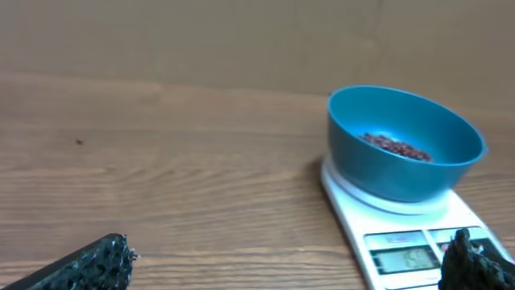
**Relative to the fingertips, is the scale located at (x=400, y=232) or the bowl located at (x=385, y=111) nearer?**
the scale

